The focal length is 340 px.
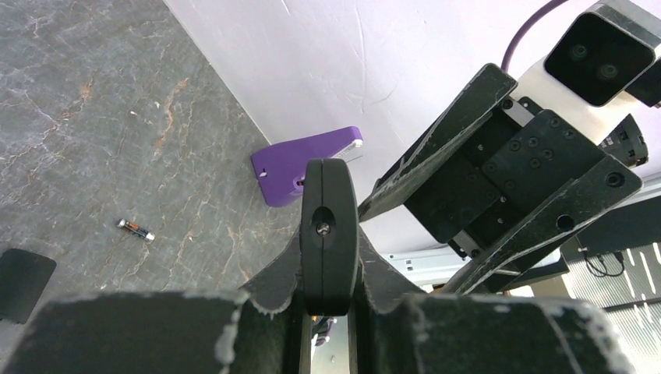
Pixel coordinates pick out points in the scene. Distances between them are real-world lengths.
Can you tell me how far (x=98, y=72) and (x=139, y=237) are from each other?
0.734ft

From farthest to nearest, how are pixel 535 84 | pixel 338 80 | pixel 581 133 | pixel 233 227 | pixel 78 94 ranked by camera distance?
1. pixel 338 80
2. pixel 233 227
3. pixel 78 94
4. pixel 535 84
5. pixel 581 133

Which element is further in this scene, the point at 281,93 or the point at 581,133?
the point at 281,93

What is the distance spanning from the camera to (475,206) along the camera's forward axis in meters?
0.21

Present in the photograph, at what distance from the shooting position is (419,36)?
60.6 centimetres

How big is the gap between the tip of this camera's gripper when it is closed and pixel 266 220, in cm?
46.8

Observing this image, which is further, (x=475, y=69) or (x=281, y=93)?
(x=281, y=93)

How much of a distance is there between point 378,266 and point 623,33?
176 millimetres

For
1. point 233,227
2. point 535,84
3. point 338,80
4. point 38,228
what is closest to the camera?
point 535,84

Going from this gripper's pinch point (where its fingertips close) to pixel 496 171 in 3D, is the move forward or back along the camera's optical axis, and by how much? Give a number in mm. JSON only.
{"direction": "forward", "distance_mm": 51}

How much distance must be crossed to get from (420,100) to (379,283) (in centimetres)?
63.3

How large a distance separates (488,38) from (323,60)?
0.988ft

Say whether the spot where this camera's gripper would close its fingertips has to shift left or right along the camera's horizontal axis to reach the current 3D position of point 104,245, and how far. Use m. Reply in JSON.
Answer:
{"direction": "left", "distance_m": 0.246}

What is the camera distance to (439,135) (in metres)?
0.18

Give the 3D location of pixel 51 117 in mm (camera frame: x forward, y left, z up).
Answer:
(361, 309, 76)

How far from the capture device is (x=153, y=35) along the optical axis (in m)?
0.54

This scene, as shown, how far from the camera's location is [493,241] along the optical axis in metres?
0.21

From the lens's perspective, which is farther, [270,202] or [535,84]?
[270,202]

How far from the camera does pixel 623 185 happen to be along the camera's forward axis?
0.537ft

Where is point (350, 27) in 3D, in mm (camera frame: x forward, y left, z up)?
(621, -27, 296)

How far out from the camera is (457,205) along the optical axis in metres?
0.21

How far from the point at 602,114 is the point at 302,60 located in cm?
56.4

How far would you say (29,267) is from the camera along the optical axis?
0.29 meters

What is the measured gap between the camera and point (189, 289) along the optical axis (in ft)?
1.38

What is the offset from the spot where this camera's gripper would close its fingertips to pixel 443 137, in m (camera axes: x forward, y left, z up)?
(0.035, -0.062, 0.047)

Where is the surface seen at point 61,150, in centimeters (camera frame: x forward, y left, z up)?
(35.7, 29.5, 3.9)

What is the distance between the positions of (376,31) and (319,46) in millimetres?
112
